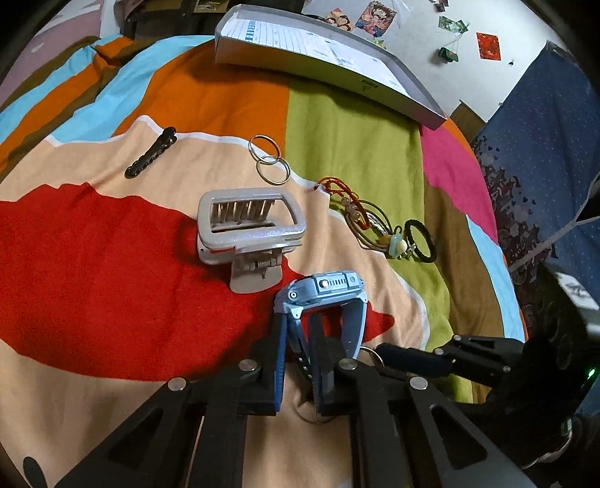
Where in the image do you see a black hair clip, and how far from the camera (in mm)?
[150,158], 139 mm

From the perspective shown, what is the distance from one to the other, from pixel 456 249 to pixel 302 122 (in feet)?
0.825

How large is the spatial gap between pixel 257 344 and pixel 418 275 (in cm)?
19.1

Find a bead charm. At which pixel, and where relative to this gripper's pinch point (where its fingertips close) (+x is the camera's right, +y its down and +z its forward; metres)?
(371, 225), offset (0.077, -0.072, 0.096)

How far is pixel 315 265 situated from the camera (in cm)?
16.0

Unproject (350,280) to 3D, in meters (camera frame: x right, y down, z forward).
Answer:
(0.031, 0.010, 0.130)

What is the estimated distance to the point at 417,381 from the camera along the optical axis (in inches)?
2.51

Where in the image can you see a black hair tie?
(422, 240)

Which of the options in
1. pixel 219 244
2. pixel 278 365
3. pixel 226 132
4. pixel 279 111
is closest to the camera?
pixel 278 365

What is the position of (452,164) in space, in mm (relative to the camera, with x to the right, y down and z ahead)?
(287, -178, 326)

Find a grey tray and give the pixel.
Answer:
(330, 64)

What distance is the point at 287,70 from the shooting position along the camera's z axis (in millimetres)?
189

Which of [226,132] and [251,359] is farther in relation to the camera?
[226,132]

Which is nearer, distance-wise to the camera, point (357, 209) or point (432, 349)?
point (432, 349)

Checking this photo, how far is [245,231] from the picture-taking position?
0.374 feet

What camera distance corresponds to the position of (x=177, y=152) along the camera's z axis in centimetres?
15.0

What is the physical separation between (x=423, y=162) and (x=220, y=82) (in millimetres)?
296

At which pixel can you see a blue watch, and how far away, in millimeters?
(323,289), 119 millimeters

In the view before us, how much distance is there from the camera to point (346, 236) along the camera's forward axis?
0.189m

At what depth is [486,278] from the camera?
0.267m

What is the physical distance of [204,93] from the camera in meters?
0.175

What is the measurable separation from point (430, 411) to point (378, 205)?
0.223 meters
